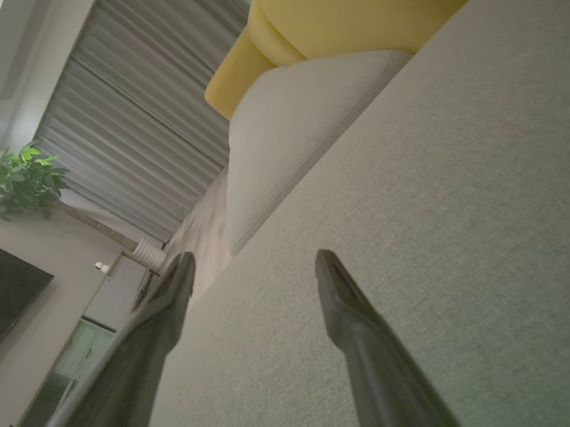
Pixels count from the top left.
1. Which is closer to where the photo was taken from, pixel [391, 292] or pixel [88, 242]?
pixel [391, 292]
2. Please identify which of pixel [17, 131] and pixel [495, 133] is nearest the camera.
pixel [495, 133]
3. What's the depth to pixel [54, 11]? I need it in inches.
109.9 inches
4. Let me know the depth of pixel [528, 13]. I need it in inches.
10.5 inches
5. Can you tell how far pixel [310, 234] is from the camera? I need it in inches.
12.3 inches
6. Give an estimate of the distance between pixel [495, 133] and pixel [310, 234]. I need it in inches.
6.6 inches
